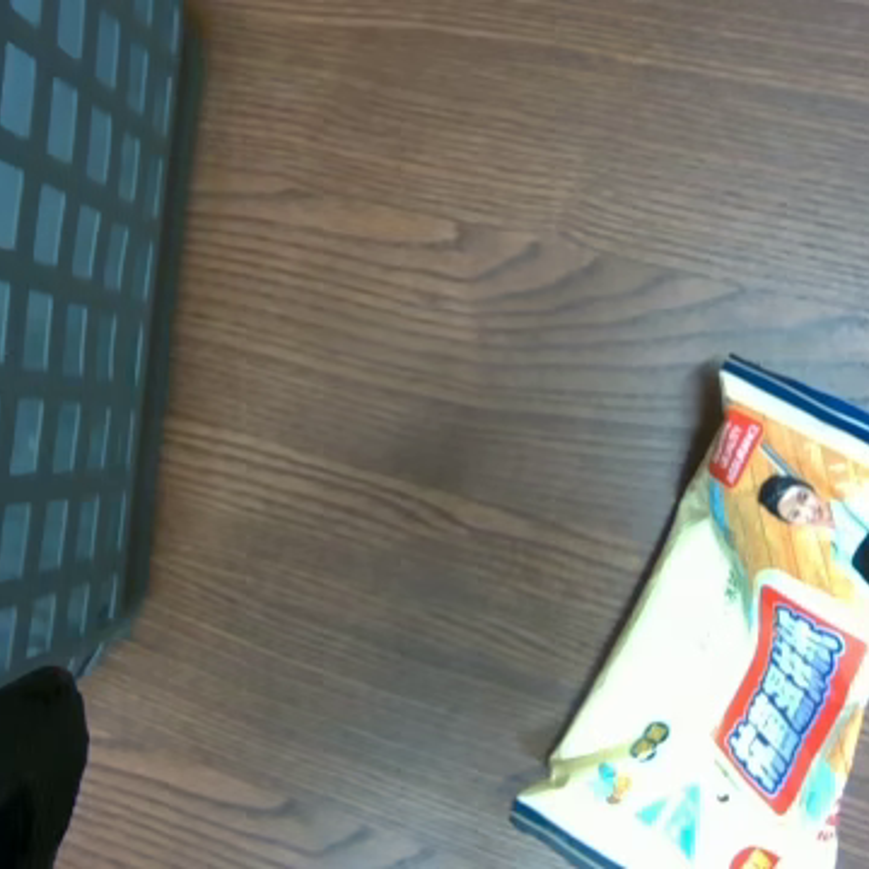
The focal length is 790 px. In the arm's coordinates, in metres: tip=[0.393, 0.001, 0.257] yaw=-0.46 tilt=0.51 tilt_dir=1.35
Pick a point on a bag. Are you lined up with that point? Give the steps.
Bag: pixel (850, 551)
Spot straight below the gripper: (555, 536)
Gap right in the image ~ 0.109 m
Gap up in the image ~ 0.000 m
Image right, in the arm's axes = (cos(yaw), sin(yaw)) = (cos(-0.46), sin(-0.46)) = (0.896, -0.444)
Image up, in the arm's axes = (-sin(yaw), cos(yaw)) = (0.444, 0.896)
Move = gap right * image right + gap up * image up = 0.109 * (0.896, -0.444) + 0.000 * (0.444, 0.896) = (0.098, -0.048) m
Goal = tip + move = (0.393, 0.001) + (0.098, -0.048) = (0.491, -0.047) m
Distance to move = sqrt(0.098**2 + (-0.048)**2) = 0.109 m
Lined up (within 0.02 m)? 0.109 >= 0.02, so no
